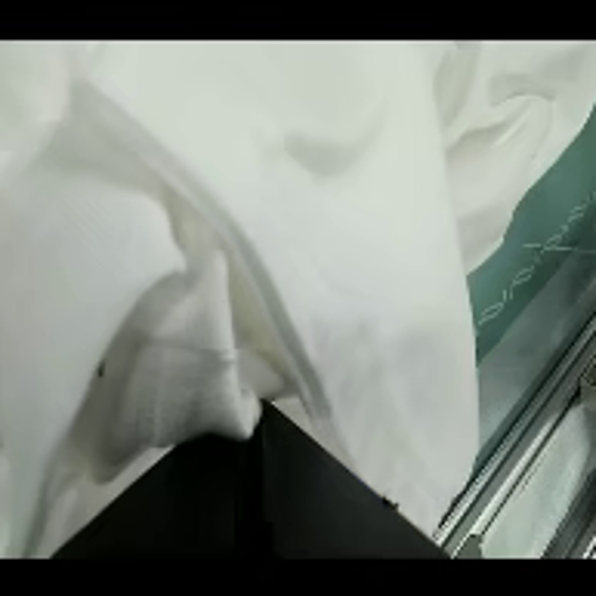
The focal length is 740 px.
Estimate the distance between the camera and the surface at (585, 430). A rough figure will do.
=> I'd say 465 mm.
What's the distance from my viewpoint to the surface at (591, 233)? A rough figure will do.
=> Somewhere near 455 mm.
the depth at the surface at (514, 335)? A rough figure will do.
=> 399 mm.
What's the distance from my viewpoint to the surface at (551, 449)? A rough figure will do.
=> About 430 mm from the camera.
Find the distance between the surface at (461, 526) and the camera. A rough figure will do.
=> Roughly 365 mm from the viewpoint.
